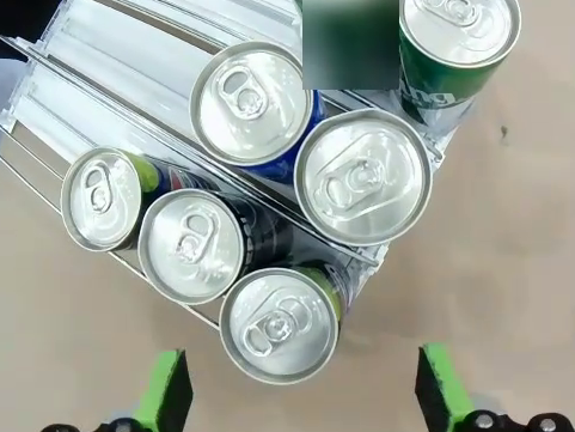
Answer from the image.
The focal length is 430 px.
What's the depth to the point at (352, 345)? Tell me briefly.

From the viewpoint of this photo, the point at (352, 345) is 29.8 cm away.

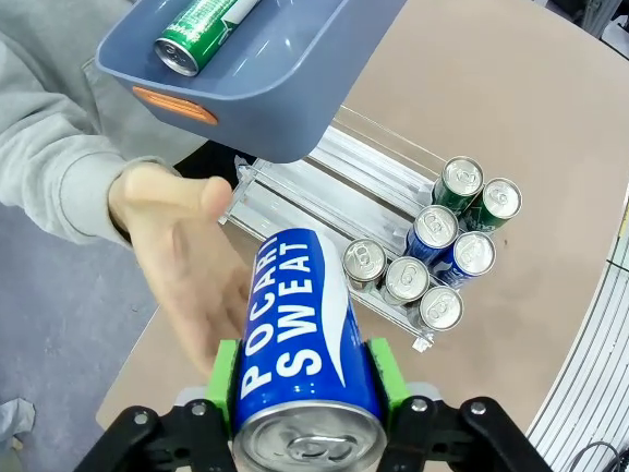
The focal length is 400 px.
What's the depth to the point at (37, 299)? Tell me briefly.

From the viewpoint of this photo, the point at (37, 299) is 156.2 cm away.

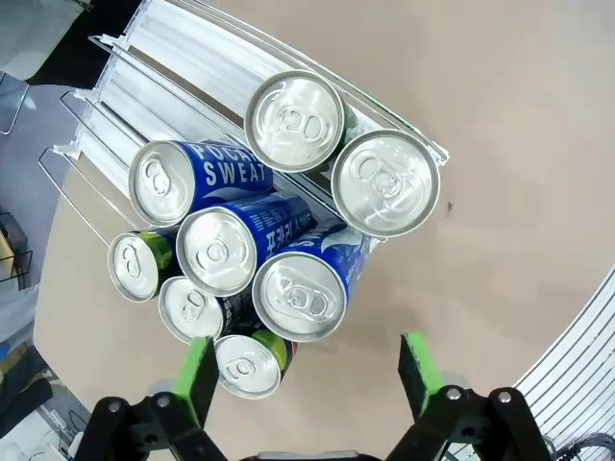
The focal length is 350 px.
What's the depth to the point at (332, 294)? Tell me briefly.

From the viewpoint of this photo, the point at (332, 294) is 17.9 cm away.

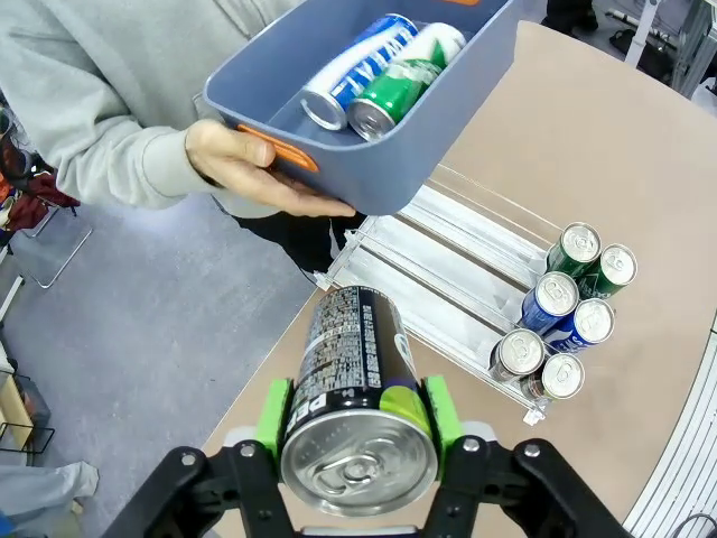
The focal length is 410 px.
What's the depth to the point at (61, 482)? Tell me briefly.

From the viewpoint of this photo, the point at (61, 482) is 124.2 cm away.

